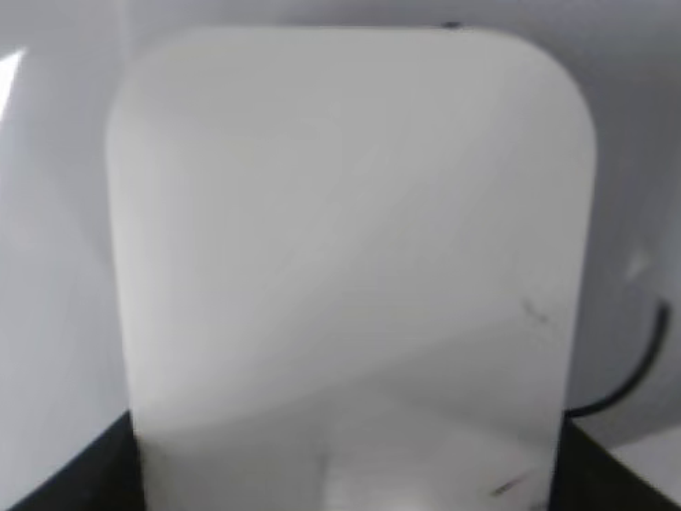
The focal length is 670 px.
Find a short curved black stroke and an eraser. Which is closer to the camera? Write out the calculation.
Short curved black stroke: at (636, 378), depth ≈ 12.0 cm
Eraser: at (348, 318), depth ≈ 8.9 cm
Comparison: 8.9 < 12.0
Answer: eraser
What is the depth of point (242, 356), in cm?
9.2
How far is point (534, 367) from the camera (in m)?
0.090
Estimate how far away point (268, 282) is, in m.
0.088
